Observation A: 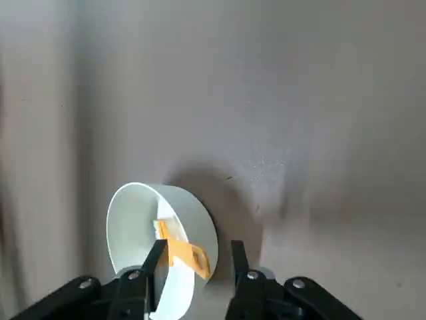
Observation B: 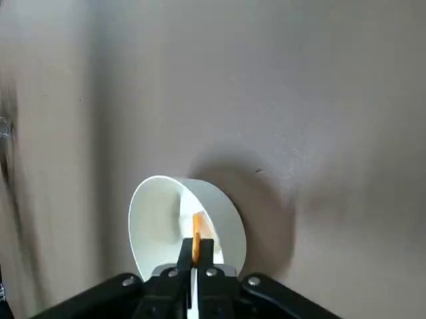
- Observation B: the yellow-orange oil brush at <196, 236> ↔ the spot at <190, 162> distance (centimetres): 10.2
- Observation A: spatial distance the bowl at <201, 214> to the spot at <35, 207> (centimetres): 45.3
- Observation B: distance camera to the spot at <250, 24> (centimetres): 18.5
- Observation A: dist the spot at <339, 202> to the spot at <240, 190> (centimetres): 7.2
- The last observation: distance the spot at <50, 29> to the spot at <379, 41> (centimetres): 48.2
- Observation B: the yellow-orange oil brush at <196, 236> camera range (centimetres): 15.1
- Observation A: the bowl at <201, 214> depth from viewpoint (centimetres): 21.0
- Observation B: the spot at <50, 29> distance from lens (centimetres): 42.1
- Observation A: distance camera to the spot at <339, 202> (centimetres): 15.9
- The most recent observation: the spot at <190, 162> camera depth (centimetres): 24.3
